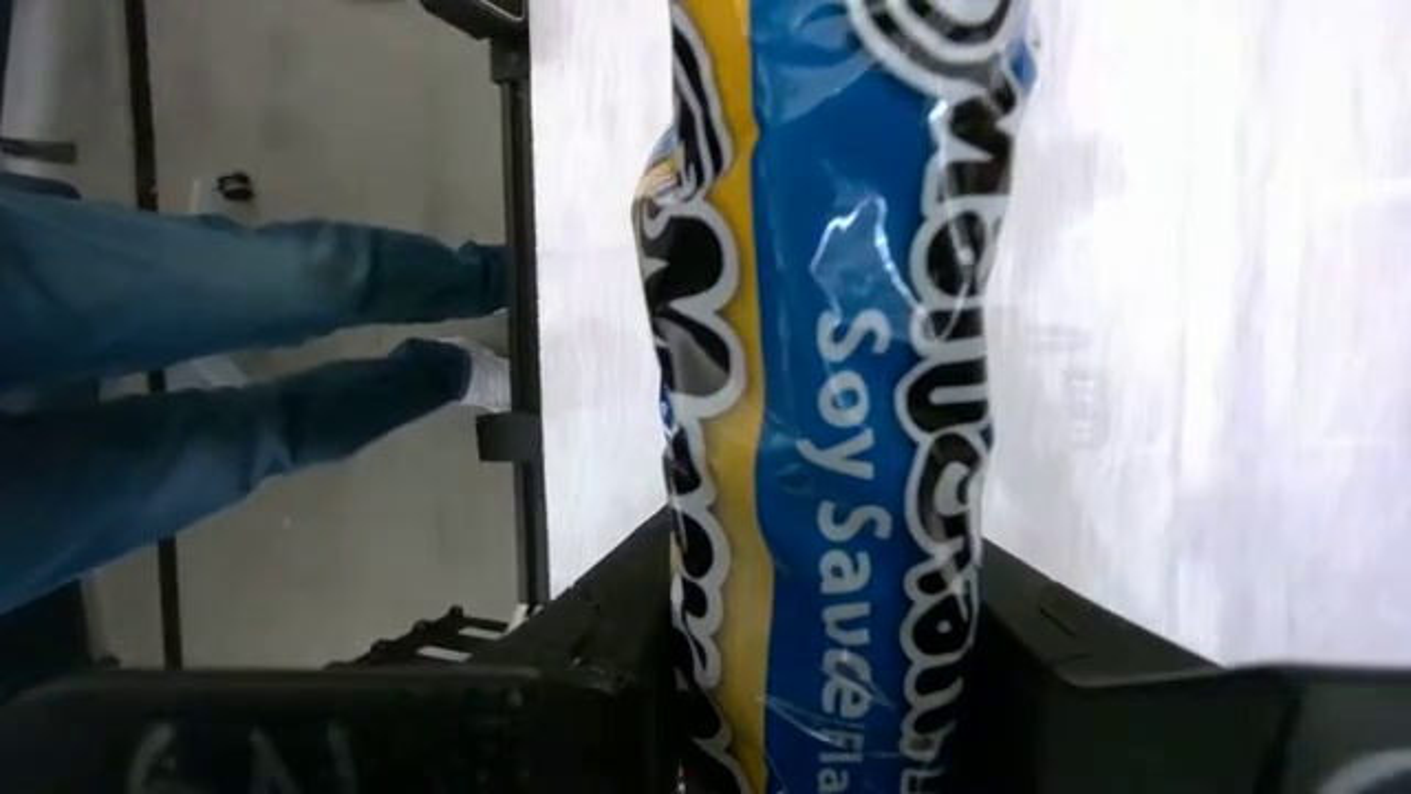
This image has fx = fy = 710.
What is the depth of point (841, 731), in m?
0.066
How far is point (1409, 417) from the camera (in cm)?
22.9
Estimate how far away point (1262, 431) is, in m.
0.243
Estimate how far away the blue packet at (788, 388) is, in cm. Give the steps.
Actual span ≈ 2.9 cm
Opposite edges: (662, 376), (989, 408)
Span in pixels = √((989 - 662)² + (408 - 376)²) = 329 px
Distance from the camera = focal length × actual span / span in pixels = 710 × 2.9 / 329 = 6.3 cm
